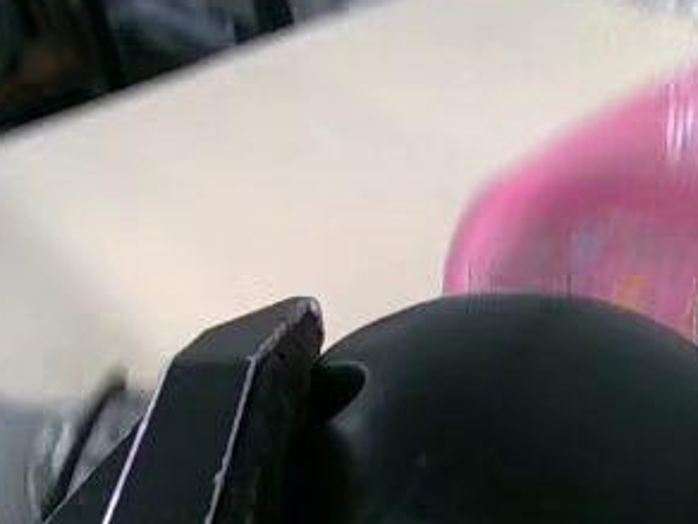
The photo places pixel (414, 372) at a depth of 8 centimeters.
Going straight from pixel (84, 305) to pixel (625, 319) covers 45 centimeters.
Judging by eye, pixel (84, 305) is 51 centimeters from the camera.
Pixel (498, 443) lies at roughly 7 centimeters from the camera.
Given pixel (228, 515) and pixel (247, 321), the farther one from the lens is pixel (247, 321).
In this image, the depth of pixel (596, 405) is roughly 7 centimeters.
